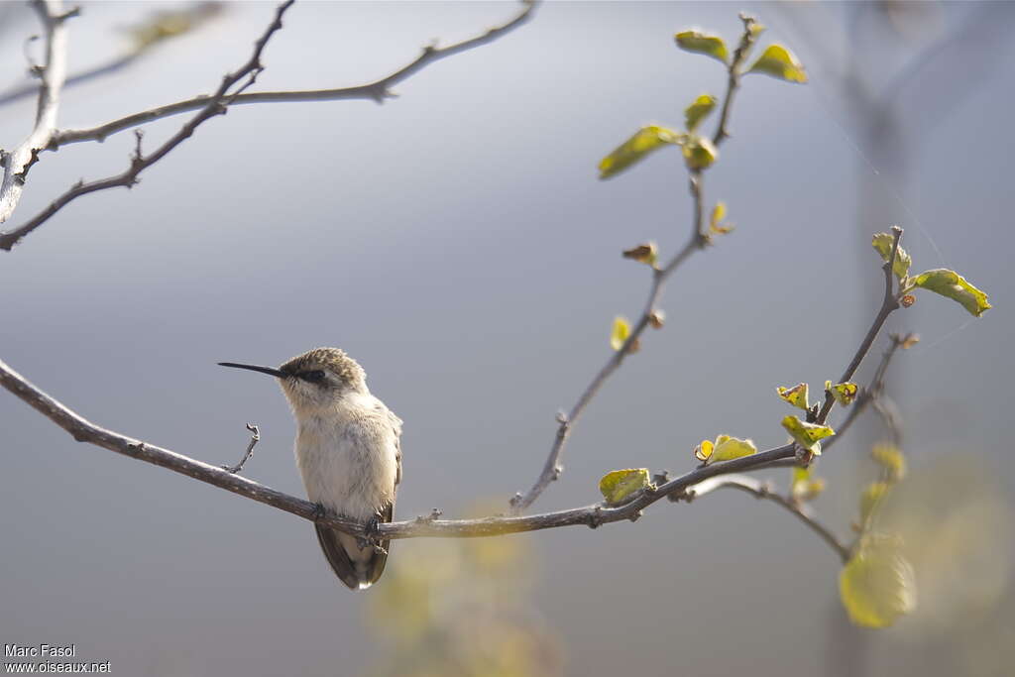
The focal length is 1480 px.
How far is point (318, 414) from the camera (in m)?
0.410
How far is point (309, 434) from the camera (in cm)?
40.5
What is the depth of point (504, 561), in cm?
30.3
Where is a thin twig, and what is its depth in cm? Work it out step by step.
Position in the image: (648, 306)
Opposite edges: (522, 509), (750, 18)
Apparent span = √((750 − 522)² + (509 − 18)²) = 541 px
Real span ≈ 10.8 cm
Distance from the camera = focal length × real span ÷ apparent span = 1480 × 10.8 ÷ 541 = 29.5 cm
